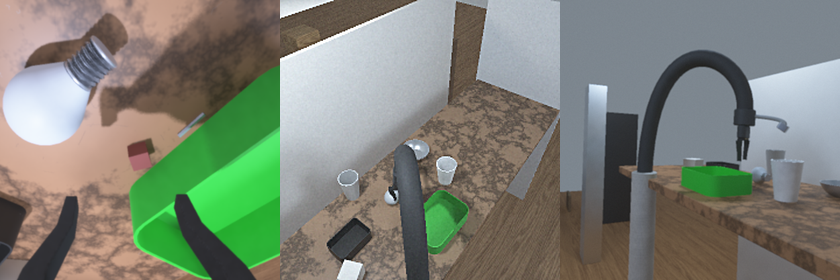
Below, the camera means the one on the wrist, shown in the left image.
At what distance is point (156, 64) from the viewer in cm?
18.4

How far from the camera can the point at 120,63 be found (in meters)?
0.179

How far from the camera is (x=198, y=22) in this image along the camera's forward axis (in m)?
0.171

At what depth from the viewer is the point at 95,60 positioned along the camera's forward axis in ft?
0.453

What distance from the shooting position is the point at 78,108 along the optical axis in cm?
14.9

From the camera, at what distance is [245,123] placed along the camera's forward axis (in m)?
0.186

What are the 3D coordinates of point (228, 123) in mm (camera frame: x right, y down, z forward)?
(71, -14, 198)

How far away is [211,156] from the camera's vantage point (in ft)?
0.631

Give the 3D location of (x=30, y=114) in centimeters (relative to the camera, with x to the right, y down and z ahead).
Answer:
(-6.9, -1.6, 13.2)

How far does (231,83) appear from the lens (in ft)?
0.664

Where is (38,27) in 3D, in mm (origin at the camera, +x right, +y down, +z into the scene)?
(-75, -83, 156)

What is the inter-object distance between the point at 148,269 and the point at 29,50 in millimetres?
358

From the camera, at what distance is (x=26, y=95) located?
0.130m
